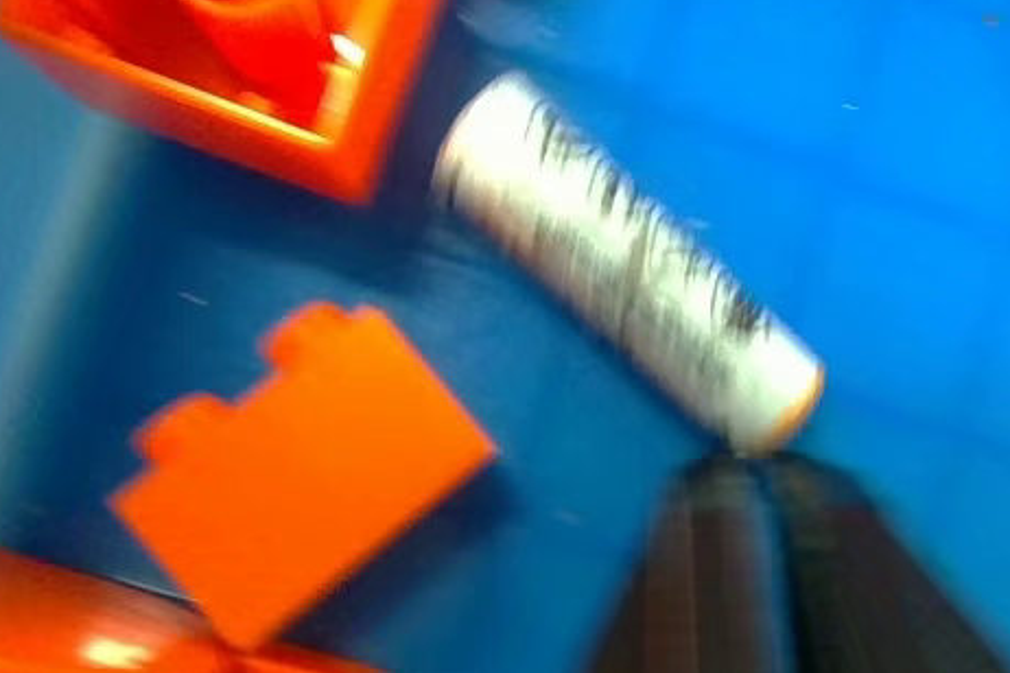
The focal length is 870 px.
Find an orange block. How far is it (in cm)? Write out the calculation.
Location: (265, 494)
Opposite edges: (164, 565), (421, 361)
Apparent span = √((421 - 164)² + (565 - 361)²) = 328 px
Actual span ≈ 3.1 cm
Depth = focal length × actual span / apparent span = 870 × 3.1 / 328 = 8.2 cm
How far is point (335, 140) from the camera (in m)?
0.082
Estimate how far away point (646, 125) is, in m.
0.105
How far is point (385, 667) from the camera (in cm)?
9.6
